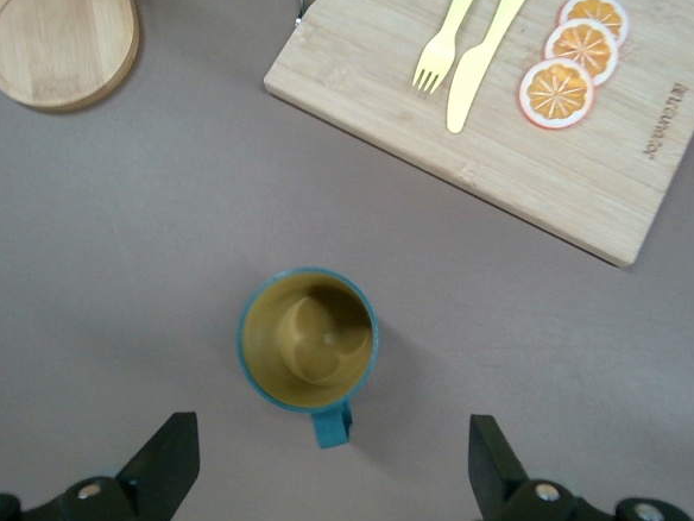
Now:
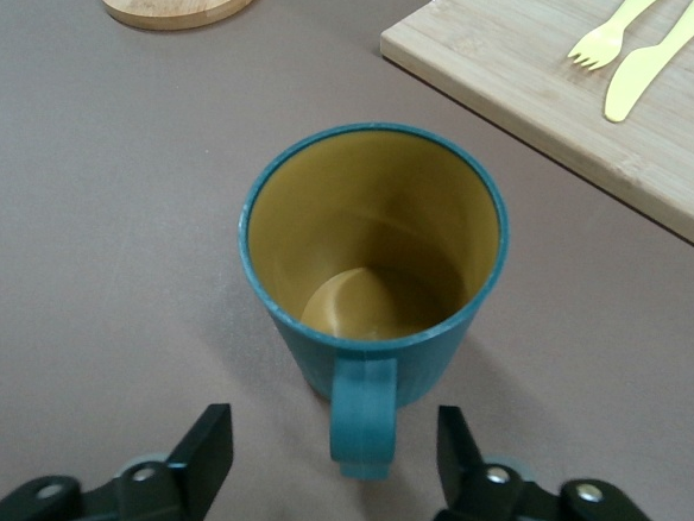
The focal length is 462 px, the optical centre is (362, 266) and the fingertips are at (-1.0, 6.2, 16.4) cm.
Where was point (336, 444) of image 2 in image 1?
[320, 446]
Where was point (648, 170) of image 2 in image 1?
[480, 173]
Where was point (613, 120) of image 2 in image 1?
[454, 132]
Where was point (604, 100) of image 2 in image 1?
[446, 112]
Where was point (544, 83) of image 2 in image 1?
[401, 105]
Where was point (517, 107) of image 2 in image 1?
[383, 136]
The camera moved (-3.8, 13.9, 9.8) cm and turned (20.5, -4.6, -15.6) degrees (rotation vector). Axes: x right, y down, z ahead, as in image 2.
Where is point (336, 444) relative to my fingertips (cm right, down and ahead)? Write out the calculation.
Match in image 1: (320, 446)
Lens distortion: small
Without the rotation = (320, 446) rotated by (-20.5, 4.6, 15.6) degrees = (268, 654)
Disparity in y = 654 - 444 = 210 px
Pixels from centre = 654 - 266 = 388 px
Depth = (focal length · move down - pixels from centre · move ahead) / disparity = (462 · 13.9 - 388 · 9.8) / 210 = (6421.8 - 3802.4) / 210 = 2619.4 / 210 = 12.5 cm
Right of the camera = (x - centre x) · depth / focal length = (336 - 362) · 12.5 / 462 = -0.7 cm
Down from the camera = (y - centre y) · depth / focal length = (444 - 266) · 12.5 / 462 = 4.8 cm
Offset = (right, down, depth) - fingertips = (-0.7, 4.8, 12.5) - (-1.0, 6.2, 16.4) = (0.3, -1.4, -3.9) cm
Would the fingertips close on that exact spot? maybe
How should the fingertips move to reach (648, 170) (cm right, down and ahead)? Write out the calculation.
Match in image 1: (480, 173)
Lens distortion: small
Without the rotation = (480, 173) rotated by (-20.5, 4.6, 15.6) degrees = (520, 380)
Disparity in y = 380 - 170 = 210 px
Pixels from centre = 380 - 266 = 114 px
Depth = (focal length · move down - pixels from centre · move ahead) / disparity = (462 · 13.9 - 114 · 9.8) / 210 = (6421.8 - 1117.2) / 210 = 5304.6 / 210 = 25.3 cm
Right of the camera ≈ 15.9 cm
Down from the camera ≈ -5.3 cm
Offset = (right, down, depth) - fingertips = (15.9, -5.3, 25.3) - (-1.0, 6.2, 16.4) = (16.9, -11.5, 8.9) cm
Would the fingertips close on that exact spot? no
